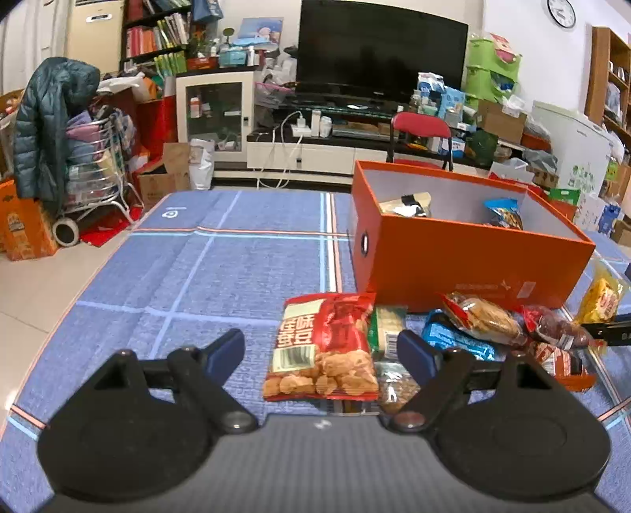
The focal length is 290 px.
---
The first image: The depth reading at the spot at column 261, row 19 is 1504 mm.
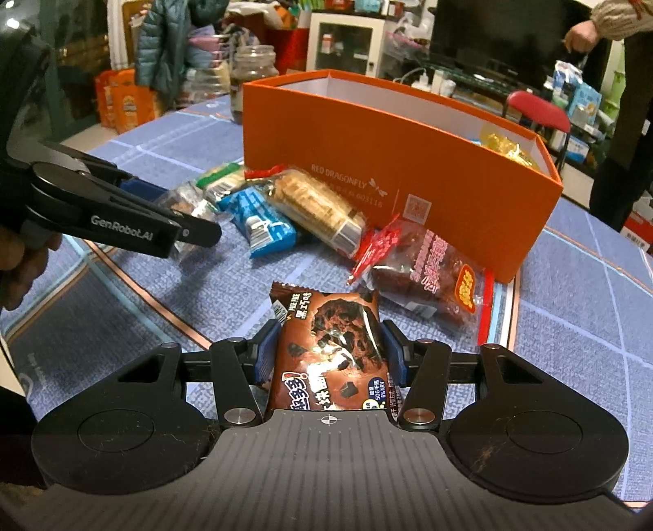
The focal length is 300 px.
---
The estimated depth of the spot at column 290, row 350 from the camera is 121 mm.
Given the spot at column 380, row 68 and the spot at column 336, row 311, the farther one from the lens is the spot at column 380, row 68.
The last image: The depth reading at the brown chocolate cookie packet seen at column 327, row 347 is 121 mm.
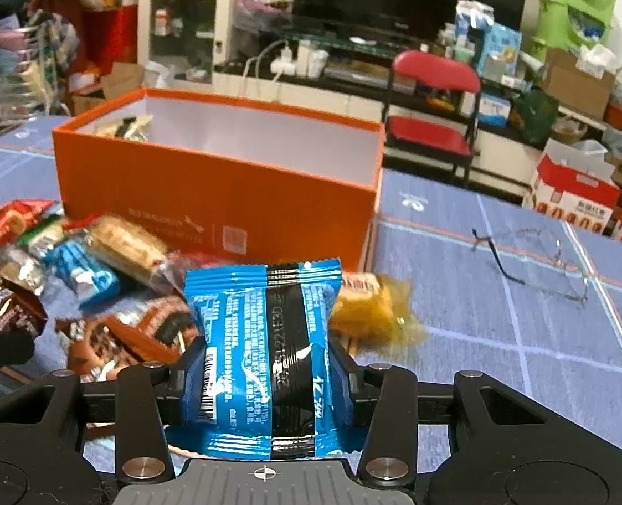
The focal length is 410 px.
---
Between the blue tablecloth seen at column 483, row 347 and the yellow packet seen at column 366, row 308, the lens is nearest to the yellow packet.
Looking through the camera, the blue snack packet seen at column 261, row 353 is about 125 mm away.
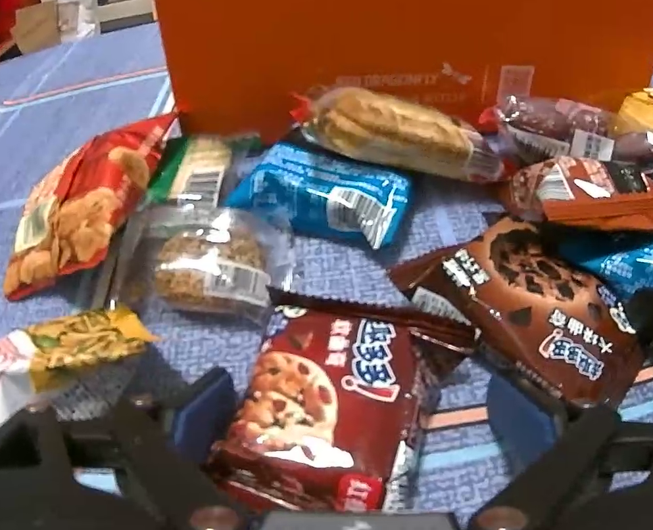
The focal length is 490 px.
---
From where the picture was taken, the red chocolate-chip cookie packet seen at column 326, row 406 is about 131 mm away.
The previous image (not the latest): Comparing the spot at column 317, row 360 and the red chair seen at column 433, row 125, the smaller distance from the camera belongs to the spot at column 317, row 360.
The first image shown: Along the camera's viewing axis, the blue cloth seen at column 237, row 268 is 326 mm out.
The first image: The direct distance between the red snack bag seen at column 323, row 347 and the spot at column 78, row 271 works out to 1199 mm.
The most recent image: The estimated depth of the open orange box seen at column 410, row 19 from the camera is 216 mm.
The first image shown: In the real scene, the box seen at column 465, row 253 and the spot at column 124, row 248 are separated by 417 mm, point to point.
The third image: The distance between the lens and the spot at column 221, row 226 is 322 mm.
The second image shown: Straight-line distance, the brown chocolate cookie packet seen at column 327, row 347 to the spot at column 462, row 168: 159 mm.
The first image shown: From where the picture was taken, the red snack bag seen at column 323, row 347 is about 201 mm away.
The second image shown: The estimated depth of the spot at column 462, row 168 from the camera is 199 mm.
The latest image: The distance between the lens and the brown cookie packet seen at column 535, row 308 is 156 mm.
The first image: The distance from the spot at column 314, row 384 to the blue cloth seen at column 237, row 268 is 180 mm.
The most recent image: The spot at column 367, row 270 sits 202 mm from the camera.
